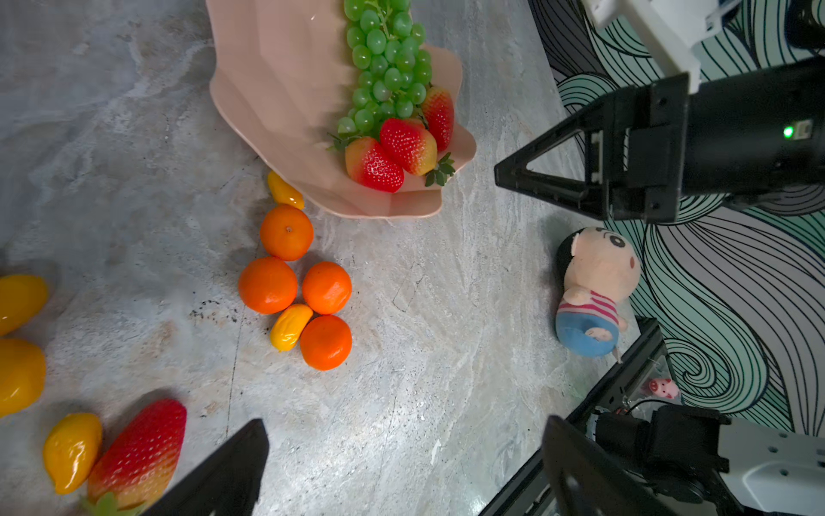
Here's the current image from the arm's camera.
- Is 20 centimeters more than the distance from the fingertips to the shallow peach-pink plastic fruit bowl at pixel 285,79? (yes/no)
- no
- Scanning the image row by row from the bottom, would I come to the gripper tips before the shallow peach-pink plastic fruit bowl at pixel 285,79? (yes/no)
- Yes.
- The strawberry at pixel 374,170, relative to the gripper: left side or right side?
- Easy: left.
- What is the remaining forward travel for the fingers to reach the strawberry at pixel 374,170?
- About 21.9 centimeters, forward only.
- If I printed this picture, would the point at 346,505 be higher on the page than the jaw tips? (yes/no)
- No.
